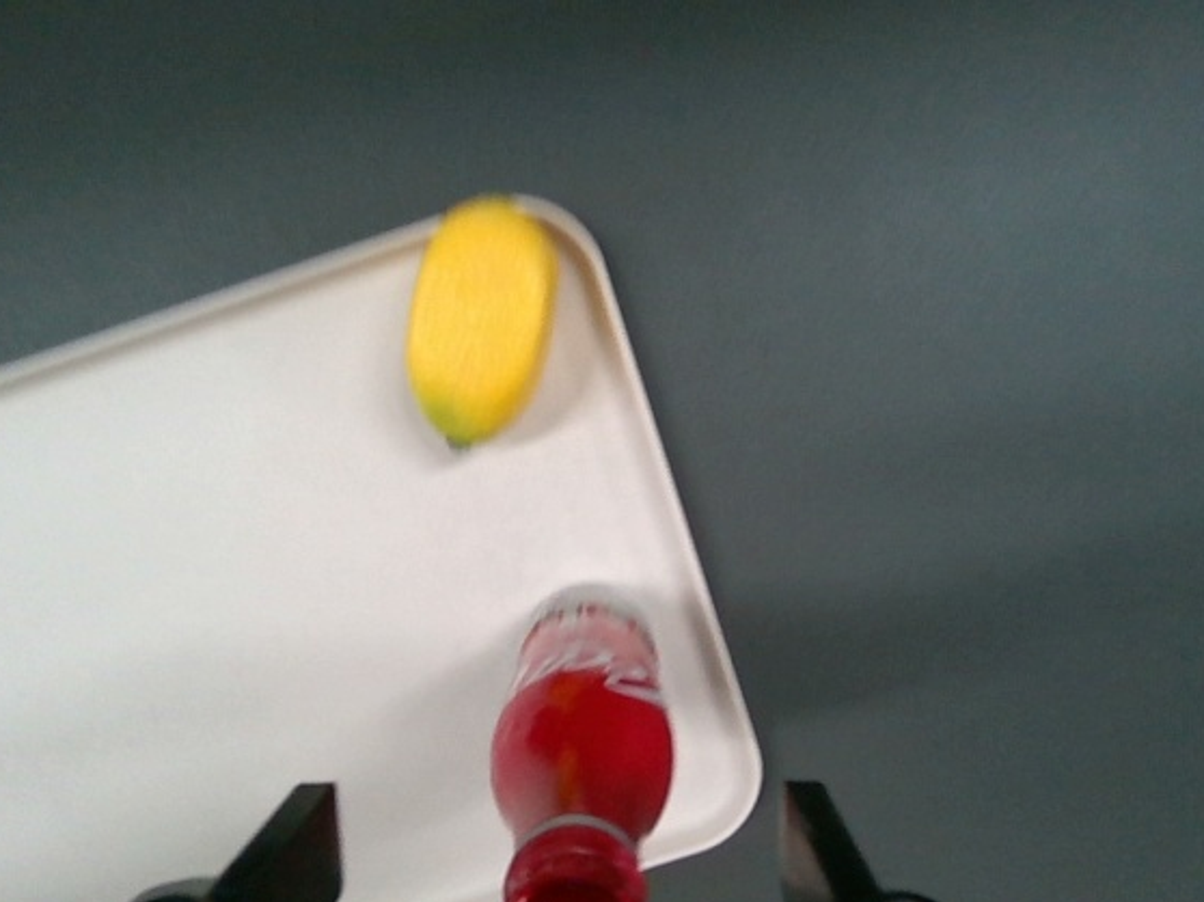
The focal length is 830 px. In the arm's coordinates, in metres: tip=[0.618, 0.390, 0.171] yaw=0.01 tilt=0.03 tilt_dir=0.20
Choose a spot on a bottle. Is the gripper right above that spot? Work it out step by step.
Bottle: pixel (583, 801)
Where the gripper would land: (564, 638)
Error right in the picture ≈ 0.006 m
Error up in the picture ≈ -0.022 m
Picture right, in the arm's axes = (cos(yaw), sin(yaw)) = (cos(0.01), sin(0.01)) = (1.000, 0.010)
Picture up, in the arm's axes = (-sin(yaw), cos(yaw)) = (-0.010, 1.000)
Move = error right × picture right + error up × picture up = 0.006 × (1.000, 0.010) + (-0.022) × (-0.010, 1.000) = (0.006, -0.022) m
Goal = tip + move = (0.618, 0.390) + (0.006, -0.022) = (0.624, 0.368) m
Length of the move = √(0.006² + (-0.022)²) = 0.023 m
Lined up (within 0.02 m)? 0.023 ≥ 0.02, so no
